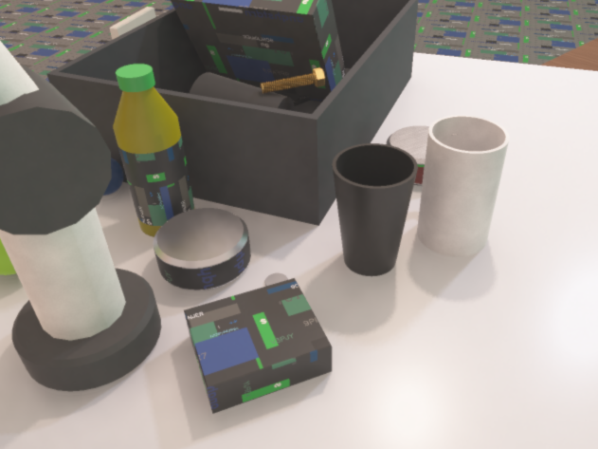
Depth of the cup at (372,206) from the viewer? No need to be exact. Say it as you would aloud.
Eighteen inches.
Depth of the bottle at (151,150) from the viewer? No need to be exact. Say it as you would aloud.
Twenty inches.
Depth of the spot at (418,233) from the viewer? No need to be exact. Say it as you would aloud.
Twenty-two inches.
